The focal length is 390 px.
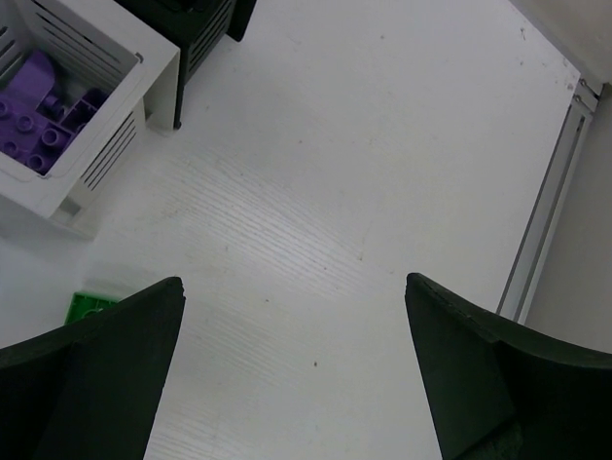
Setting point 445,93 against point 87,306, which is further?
point 445,93

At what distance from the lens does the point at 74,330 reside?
0.09 meters

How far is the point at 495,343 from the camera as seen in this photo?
3.14 inches

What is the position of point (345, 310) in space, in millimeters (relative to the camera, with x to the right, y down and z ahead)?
(37, 75, 360)

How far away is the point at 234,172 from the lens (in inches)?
13.15

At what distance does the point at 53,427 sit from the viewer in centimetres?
7.3

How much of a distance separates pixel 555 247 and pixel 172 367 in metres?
0.48

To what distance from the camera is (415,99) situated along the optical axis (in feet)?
1.35

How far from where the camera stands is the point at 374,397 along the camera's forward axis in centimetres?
36.3

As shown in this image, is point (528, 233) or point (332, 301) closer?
point (332, 301)

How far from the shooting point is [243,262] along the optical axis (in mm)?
330

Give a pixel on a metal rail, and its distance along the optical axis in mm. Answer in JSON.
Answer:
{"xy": [549, 212], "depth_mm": 490}

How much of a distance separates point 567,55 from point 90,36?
582mm

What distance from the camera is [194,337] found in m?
0.31

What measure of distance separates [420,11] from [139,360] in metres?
0.46

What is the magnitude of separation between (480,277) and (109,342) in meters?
0.41

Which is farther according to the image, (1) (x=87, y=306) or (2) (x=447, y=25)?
(2) (x=447, y=25)

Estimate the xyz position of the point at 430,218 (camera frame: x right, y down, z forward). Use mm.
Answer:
(131, -12, 404)
